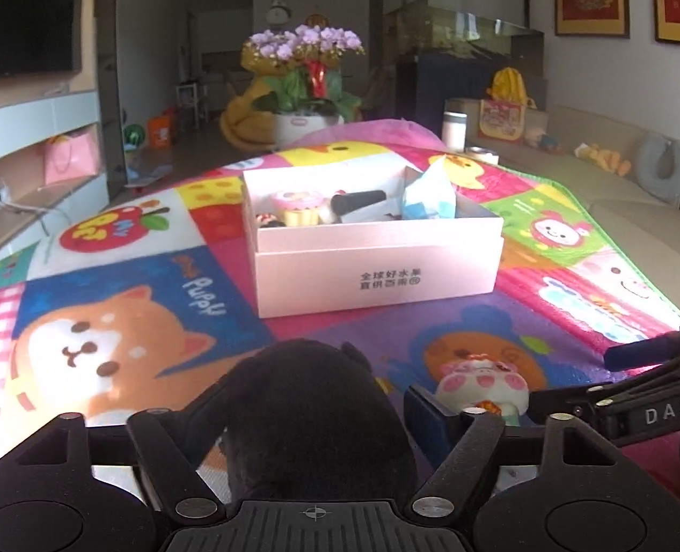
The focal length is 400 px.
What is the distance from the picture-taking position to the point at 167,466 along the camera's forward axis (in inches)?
2.71

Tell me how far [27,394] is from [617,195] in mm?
1649

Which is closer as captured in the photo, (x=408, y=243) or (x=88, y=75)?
(x=408, y=243)

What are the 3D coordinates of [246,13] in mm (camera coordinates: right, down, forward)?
(-1278, -3846, 4819)

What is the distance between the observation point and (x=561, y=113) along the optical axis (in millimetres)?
1974

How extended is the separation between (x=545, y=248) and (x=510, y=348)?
0.316m

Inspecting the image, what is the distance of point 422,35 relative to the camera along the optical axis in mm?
2294

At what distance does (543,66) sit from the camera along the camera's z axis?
2.244 m

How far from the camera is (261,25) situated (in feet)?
15.777

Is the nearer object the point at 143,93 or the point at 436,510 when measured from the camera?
the point at 436,510

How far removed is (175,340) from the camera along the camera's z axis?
0.259 m

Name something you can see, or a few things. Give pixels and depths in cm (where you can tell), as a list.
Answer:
- colourful play mat (109, 283): 32.3 cm
- sofa (662, 219)
- pink box (378, 278): 29.4 cm
- flower pot (308, 122)
- pig toy (480, 385): 18.3 cm
- black plush toy (313, 422)

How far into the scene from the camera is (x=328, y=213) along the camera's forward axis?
43.7cm

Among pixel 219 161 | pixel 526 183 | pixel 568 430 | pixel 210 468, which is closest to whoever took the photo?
pixel 568 430

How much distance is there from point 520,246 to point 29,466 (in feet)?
1.807

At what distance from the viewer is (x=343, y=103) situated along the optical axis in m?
1.284

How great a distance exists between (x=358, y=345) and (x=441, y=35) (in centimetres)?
273.7

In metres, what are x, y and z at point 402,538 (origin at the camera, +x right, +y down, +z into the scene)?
(0.010, 0.040, 0.052)
